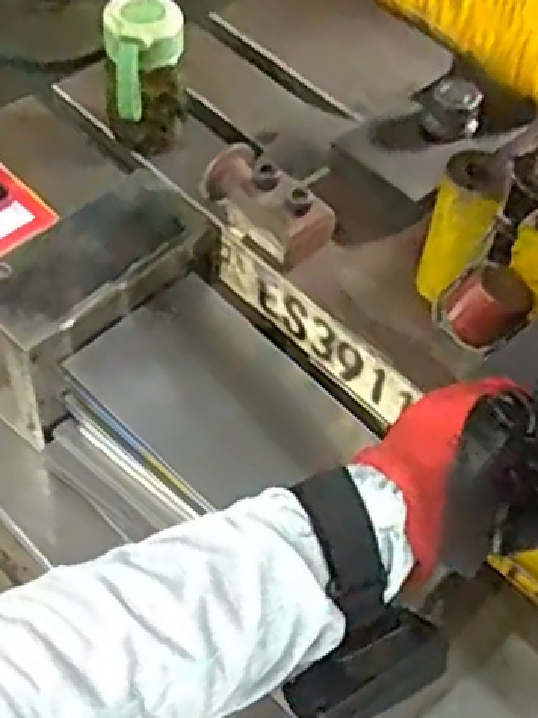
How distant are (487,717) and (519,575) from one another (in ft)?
0.312

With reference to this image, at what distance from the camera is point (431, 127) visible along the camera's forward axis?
73.6 cm

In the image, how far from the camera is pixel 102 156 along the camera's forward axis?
0.944 m

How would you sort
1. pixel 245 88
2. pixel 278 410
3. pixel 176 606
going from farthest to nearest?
pixel 245 88 > pixel 278 410 > pixel 176 606

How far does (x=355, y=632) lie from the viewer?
398mm

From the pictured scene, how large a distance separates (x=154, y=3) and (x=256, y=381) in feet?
1.235

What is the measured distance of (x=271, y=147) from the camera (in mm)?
922

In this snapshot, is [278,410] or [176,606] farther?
[278,410]

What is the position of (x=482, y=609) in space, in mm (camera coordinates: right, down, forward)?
(146, 172, 654)

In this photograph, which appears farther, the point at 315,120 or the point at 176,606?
the point at 315,120

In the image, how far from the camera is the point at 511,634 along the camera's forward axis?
0.631 m

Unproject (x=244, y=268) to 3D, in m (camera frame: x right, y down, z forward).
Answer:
(-0.017, -0.062, 0.692)

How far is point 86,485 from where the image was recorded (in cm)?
70.4

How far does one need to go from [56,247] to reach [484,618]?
1.257 feet

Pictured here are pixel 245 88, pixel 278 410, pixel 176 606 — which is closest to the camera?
pixel 176 606

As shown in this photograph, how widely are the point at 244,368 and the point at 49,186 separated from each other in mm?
349

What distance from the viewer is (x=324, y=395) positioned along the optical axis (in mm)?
711

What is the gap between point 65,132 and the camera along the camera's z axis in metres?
0.948

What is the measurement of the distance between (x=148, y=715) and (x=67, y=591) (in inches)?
2.13

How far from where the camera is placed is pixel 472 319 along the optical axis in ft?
2.036

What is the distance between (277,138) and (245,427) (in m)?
0.338

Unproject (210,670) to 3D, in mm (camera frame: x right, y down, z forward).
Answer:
(-22, 118, 359)
